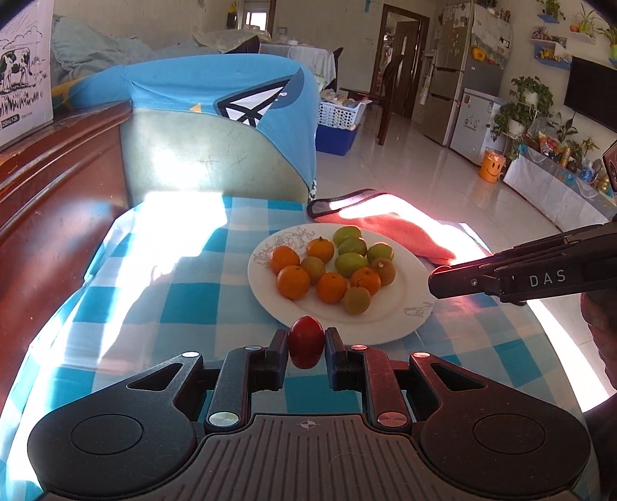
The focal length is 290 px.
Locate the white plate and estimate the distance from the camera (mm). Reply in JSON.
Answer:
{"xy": [390, 326], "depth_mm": 254}

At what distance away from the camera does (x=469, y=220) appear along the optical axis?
137.8cm

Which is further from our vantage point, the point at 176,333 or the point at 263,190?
the point at 263,190

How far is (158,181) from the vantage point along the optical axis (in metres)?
0.410

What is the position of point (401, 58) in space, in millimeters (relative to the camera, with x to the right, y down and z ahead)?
(740, -1682, 1801)

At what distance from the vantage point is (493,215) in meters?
1.517

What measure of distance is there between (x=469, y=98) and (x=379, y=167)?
166.5 centimetres

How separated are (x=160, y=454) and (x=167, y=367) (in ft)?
0.148

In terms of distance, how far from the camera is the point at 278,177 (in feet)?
1.443

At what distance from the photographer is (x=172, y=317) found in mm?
247

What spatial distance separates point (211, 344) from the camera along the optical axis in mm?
230

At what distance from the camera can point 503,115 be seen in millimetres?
1868

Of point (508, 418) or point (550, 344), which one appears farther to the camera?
point (550, 344)

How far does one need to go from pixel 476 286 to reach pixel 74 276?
1.286 feet

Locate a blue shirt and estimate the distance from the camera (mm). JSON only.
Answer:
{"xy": [216, 100], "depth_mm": 347}

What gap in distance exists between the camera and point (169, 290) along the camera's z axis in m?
0.274

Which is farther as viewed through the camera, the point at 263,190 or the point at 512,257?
the point at 263,190

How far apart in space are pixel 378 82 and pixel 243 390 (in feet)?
15.865

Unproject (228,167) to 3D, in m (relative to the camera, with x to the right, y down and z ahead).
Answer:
(-0.126, -0.155, 0.417)
